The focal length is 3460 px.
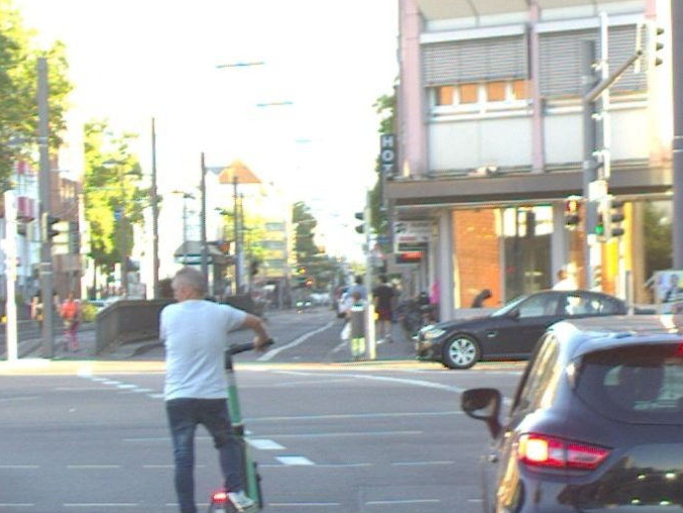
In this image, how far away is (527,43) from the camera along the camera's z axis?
7212cm

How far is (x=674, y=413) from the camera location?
46.8 ft

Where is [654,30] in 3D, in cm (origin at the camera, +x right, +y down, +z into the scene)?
(627, -447, 6952)

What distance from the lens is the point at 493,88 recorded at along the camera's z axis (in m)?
73.2

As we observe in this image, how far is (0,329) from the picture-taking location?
67.0 m

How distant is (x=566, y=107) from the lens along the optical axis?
71.4 m

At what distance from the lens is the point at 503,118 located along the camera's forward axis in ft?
239

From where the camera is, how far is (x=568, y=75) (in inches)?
2810

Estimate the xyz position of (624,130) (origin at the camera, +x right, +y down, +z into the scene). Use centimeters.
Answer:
(544, -239, 6661)

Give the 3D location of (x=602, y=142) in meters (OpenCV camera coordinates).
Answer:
(5.34, -2.30, 70.85)

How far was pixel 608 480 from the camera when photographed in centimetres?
1399

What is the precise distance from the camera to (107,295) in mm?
67484
